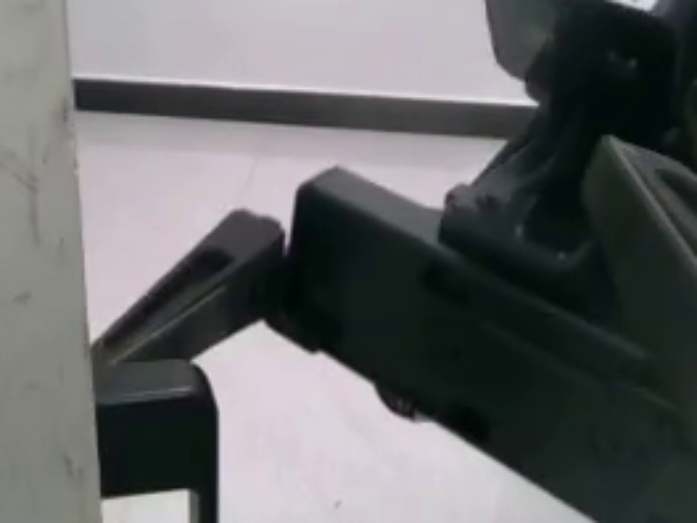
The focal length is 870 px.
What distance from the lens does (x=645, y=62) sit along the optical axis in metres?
0.195

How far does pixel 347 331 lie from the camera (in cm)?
22.6

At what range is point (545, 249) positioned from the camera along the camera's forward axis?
20.2 centimetres

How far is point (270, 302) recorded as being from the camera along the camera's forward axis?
222 millimetres

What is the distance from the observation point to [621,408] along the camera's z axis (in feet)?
0.639

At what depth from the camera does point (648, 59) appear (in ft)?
0.637

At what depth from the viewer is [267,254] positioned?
0.216m

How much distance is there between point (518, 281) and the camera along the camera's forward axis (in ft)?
0.673
